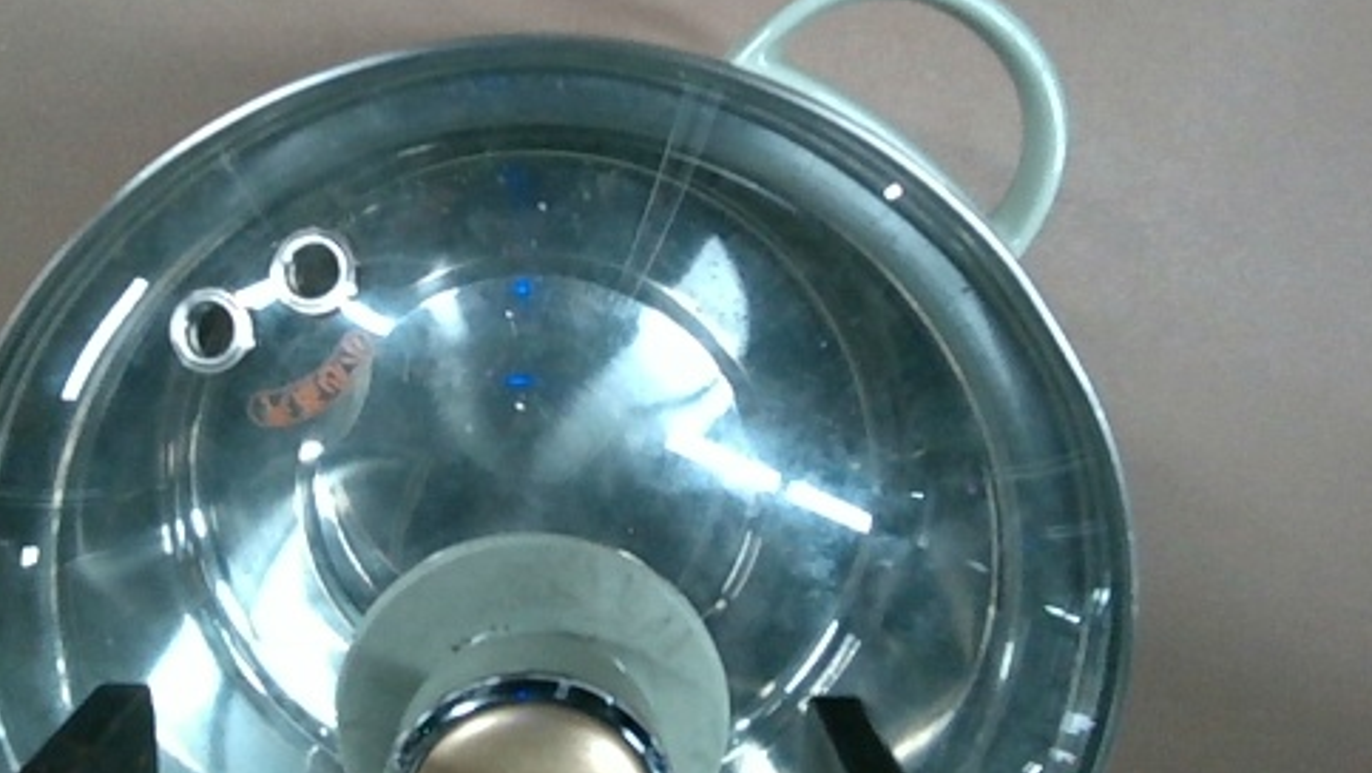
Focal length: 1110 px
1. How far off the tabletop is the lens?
342 mm
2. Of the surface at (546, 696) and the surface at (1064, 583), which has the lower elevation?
The surface at (1064, 583)
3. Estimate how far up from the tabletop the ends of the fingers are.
193 mm
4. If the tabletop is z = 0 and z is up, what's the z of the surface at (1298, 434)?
0 mm
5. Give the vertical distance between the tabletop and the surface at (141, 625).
118 mm
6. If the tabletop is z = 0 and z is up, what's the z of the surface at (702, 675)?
174 mm
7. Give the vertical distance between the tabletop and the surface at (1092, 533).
145 mm
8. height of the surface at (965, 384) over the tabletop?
133 mm
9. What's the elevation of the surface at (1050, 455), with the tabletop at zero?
141 mm
